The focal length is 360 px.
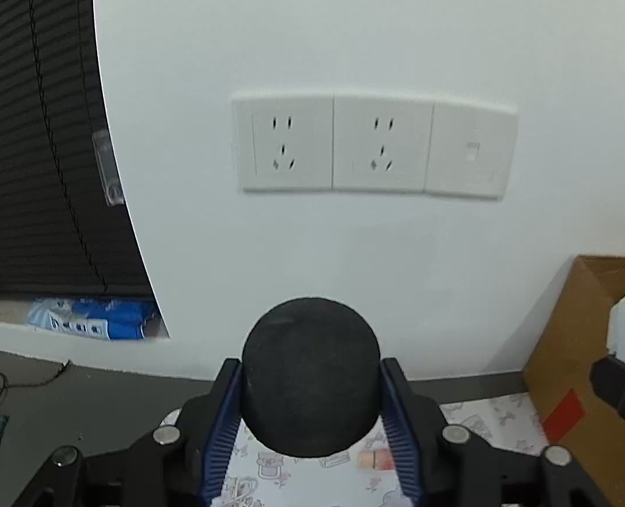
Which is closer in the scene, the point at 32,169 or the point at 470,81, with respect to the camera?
the point at 470,81

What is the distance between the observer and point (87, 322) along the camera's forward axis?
410 millimetres

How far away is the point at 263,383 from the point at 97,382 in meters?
0.506

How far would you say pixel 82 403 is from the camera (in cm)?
41.7

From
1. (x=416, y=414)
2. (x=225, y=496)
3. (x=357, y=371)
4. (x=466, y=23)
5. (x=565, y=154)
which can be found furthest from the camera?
(x=225, y=496)

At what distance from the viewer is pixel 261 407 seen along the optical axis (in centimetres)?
9.6

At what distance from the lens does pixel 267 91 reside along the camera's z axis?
0.875 feet

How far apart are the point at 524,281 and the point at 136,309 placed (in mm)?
494

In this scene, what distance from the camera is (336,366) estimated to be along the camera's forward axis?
10.0 cm

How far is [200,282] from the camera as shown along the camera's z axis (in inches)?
14.81

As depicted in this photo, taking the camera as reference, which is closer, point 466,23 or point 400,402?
point 400,402

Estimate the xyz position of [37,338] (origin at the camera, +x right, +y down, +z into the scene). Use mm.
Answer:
(-455, 133, 446)

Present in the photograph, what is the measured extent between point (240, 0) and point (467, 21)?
0.181m

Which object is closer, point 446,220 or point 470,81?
point 470,81

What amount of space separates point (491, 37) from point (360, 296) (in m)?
0.293

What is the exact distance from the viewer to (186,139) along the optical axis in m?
0.289

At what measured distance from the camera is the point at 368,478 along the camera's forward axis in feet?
1.131

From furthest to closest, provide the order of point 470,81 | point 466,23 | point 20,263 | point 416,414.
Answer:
point 20,263
point 470,81
point 466,23
point 416,414

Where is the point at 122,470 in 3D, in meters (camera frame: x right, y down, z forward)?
(-0.043, 0.048, 0.060)

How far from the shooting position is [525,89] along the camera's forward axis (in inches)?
9.94

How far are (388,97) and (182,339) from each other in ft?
1.205

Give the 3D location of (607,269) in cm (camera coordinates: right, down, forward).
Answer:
(38.2, 1.4, 34.2)

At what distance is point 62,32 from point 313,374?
40.5 centimetres
